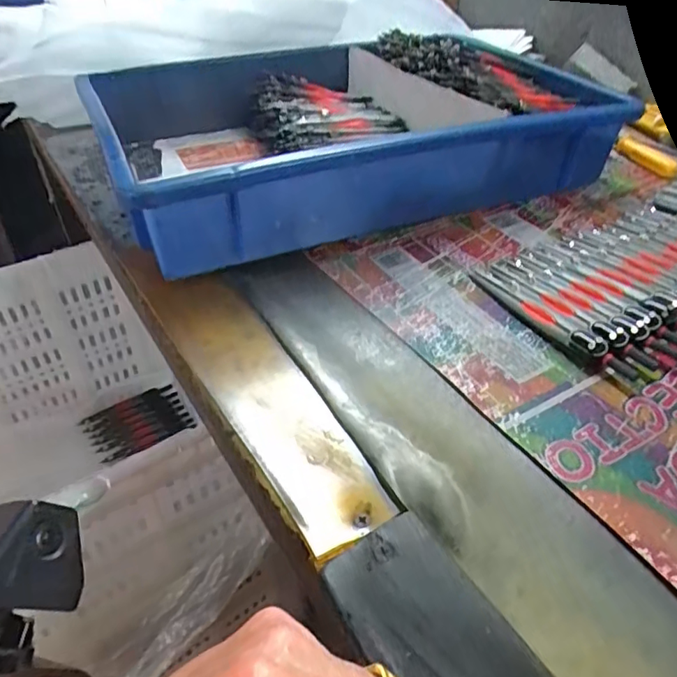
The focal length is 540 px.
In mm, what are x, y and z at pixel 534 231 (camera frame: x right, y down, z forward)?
(155, -85, 424)

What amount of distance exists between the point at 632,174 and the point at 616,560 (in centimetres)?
41.7

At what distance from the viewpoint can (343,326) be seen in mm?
343

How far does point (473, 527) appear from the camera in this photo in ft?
0.769

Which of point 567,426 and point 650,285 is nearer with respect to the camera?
point 567,426

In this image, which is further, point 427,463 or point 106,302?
point 106,302

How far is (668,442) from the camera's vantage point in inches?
10.69

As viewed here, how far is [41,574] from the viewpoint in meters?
0.154

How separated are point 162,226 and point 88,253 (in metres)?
0.330

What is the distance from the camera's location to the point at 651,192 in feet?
1.568

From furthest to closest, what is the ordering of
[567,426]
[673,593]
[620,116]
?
[620,116] > [567,426] > [673,593]

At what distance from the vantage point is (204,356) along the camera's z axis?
12.52 inches

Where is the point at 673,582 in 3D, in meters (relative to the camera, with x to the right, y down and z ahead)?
(0.135, 0.098, 0.216)

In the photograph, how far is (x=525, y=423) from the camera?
0.279 metres

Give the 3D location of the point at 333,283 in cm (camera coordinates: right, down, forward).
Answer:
(-0.3, -3.8, 37.4)

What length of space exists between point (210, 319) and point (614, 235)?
0.309 metres

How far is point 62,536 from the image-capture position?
0.162 m

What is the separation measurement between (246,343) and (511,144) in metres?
0.263

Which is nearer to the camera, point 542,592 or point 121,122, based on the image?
point 542,592

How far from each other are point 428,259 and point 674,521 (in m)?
0.227

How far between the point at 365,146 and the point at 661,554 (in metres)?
0.277

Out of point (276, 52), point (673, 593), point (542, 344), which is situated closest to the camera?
point (673, 593)

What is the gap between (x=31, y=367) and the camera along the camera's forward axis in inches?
26.37
